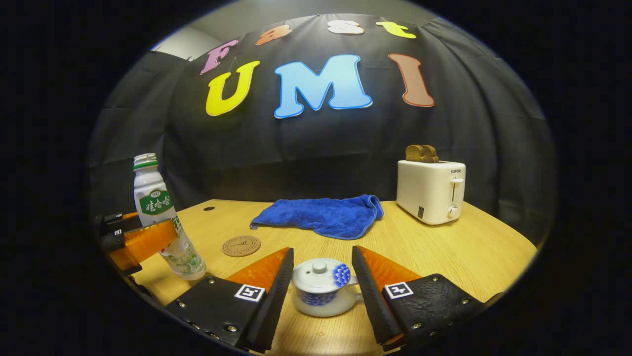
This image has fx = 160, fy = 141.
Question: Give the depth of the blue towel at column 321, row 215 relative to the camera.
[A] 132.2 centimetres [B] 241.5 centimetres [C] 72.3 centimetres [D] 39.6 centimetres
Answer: D

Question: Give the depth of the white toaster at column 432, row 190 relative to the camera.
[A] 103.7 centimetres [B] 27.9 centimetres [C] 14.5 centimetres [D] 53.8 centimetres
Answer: B

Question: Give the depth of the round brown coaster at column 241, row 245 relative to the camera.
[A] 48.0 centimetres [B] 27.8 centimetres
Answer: B

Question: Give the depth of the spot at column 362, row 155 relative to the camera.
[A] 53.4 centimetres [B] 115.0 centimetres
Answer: A

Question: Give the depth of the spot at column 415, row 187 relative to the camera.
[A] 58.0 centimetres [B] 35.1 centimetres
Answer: B

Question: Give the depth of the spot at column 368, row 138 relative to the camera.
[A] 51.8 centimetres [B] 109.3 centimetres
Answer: A

